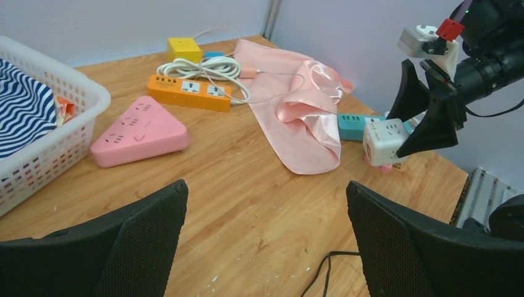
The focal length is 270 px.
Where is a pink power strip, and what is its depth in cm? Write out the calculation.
Pixel: (146, 134)
Endpoints: (98, 138), (176, 119)
Apparent size = √((176 − 98)² + (138 − 119)²) = 80 px
Actual size ≈ 11.5 cm
Depth = focal length × actual size / apparent size = 270 × 11.5 / 80 = 38.8 cm
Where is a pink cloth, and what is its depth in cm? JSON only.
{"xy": [295, 116], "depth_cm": 56.2}
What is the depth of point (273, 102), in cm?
60.3
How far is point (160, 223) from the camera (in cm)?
11.3
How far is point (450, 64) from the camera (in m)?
0.327
